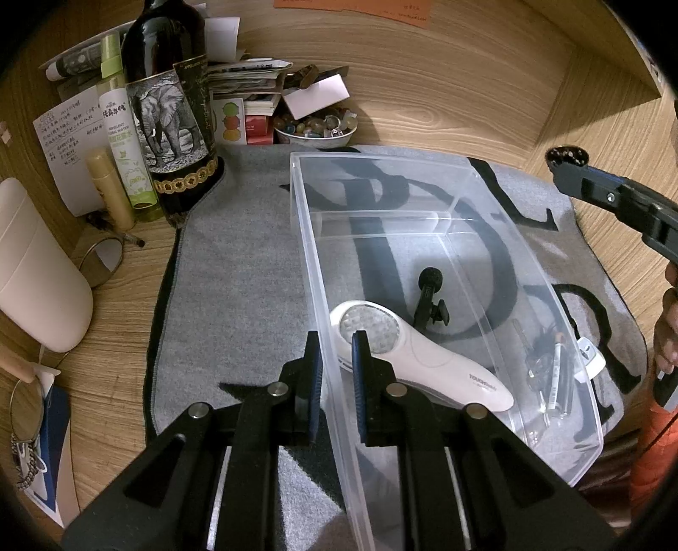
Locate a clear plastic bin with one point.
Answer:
(487,199)

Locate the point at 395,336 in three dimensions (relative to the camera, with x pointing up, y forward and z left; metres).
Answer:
(-0.035, 0.142, -0.032)

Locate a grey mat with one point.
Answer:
(237,271)

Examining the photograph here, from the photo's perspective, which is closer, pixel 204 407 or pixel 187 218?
pixel 204 407

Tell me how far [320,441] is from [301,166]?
182 millimetres

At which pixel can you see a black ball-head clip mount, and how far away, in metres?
(430, 303), 0.183 metres

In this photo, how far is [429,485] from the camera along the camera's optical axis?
41 mm

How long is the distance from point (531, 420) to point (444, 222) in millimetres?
205

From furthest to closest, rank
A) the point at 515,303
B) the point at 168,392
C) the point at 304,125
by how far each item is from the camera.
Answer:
1. the point at 304,125
2. the point at 515,303
3. the point at 168,392

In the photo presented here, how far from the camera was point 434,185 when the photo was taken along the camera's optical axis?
0.211 meters

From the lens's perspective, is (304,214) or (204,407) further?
(304,214)

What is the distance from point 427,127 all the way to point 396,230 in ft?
0.846

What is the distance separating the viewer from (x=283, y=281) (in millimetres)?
200

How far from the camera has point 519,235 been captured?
0.160 meters

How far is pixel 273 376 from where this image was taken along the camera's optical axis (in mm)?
157

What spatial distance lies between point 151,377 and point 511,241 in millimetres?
288

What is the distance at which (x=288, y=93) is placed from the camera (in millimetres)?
240

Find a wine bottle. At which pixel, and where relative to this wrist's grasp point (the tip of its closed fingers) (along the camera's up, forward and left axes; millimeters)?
(170, 106), offset (156, -2, 121)

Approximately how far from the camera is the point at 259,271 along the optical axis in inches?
7.95

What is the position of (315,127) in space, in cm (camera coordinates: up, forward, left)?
(17.1, 26.8, 2.8)

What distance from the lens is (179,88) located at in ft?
0.402

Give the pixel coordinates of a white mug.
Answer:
(34, 271)
